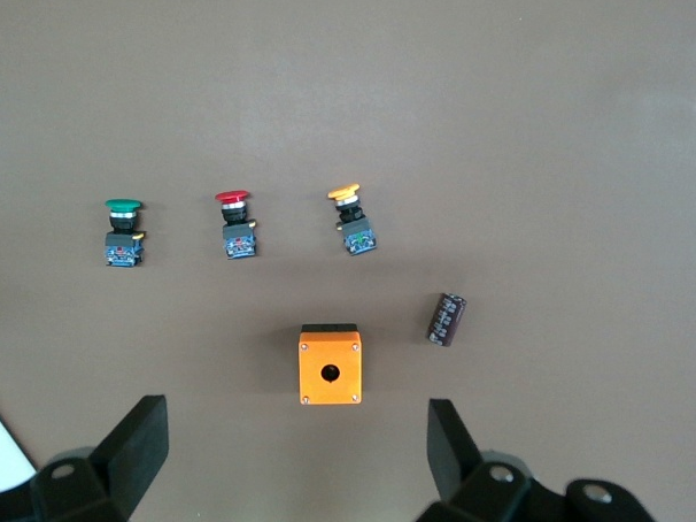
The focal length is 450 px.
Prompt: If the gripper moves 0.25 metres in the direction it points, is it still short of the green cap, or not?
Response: yep

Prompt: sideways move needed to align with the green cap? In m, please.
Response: 0.235 metres left

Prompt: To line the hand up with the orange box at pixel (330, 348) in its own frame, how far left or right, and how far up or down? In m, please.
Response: 0.013 metres right / 0.097 metres down

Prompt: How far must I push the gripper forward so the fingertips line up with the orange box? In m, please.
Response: 0.340 metres

